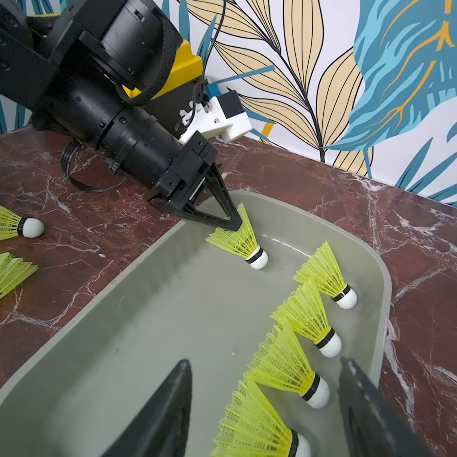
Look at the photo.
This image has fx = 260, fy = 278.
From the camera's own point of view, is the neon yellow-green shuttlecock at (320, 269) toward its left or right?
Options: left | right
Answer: right
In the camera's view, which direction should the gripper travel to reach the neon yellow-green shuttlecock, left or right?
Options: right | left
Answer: right
